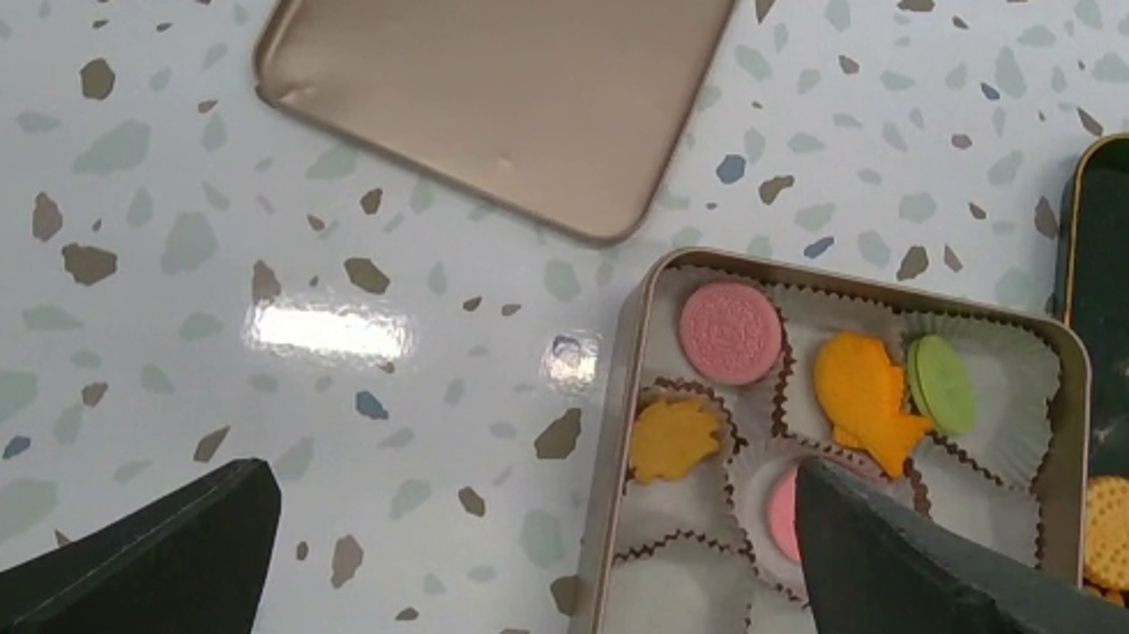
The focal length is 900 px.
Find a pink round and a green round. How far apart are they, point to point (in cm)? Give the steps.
Pink round: pixel (729, 319), depth ≈ 37.2 cm
Green round: pixel (943, 395), depth ≈ 37.5 cm
Gap across the image ≈ 9.6 cm
Depth gap = 37.5 - 37.2 = 0.3 cm
Straight-line distance = √(gap across the image² + depth gap²) = √(9.6² + 0.3²) = 9.6 cm
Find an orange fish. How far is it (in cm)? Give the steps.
Location: (855, 379)
Opposite edges: (831, 337), (902, 466)
Apparent size = √((902 - 831)² + (466 - 337)²) = 147 px
Physical size ≈ 6.1 cm
Depth = focal length × physical size / apparent size = 900 × 6.1 / 147 = 37.3 cm
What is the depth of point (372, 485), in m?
0.368
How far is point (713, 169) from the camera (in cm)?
41.3
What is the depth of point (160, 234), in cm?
37.6
